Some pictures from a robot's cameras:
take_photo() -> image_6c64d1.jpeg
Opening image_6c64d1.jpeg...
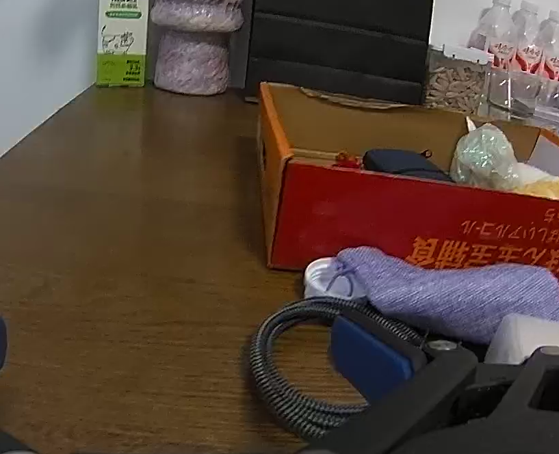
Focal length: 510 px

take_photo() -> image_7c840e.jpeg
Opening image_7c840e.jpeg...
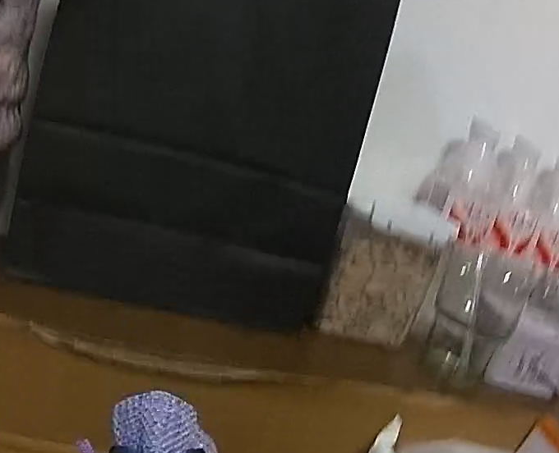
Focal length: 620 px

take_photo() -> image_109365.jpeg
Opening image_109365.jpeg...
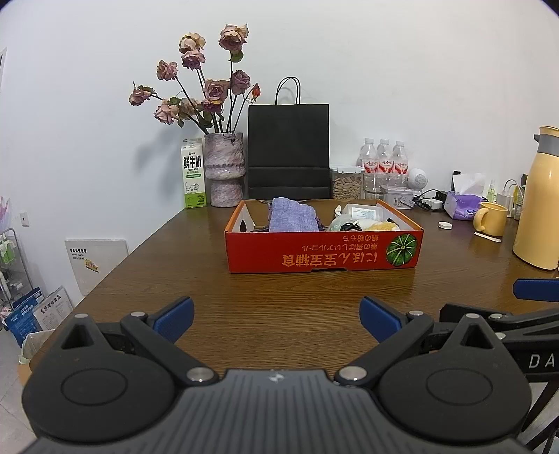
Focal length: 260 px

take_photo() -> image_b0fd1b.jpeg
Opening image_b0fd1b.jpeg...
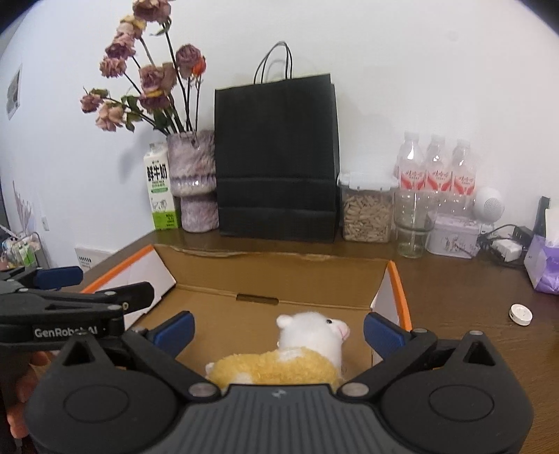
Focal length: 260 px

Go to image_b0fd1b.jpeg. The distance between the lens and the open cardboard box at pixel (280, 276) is thirteen inches.
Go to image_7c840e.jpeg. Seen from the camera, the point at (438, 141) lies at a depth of twenty-five inches.
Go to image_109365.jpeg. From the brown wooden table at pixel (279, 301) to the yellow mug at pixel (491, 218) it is twenty-five inches.
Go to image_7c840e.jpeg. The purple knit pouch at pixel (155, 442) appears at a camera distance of six inches.
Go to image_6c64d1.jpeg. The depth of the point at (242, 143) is twenty-one inches.
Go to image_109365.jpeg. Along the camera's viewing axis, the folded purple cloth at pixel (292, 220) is nineteen inches out.
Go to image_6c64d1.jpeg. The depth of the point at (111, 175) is sixteen inches.
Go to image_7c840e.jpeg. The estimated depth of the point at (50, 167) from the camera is eighteen inches.
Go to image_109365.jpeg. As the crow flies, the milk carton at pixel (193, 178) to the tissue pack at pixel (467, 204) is thirty-six inches.
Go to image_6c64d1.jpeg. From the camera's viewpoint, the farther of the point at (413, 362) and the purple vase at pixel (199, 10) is the purple vase at pixel (199, 10).
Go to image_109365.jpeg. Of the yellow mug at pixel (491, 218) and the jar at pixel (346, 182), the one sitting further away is the jar.
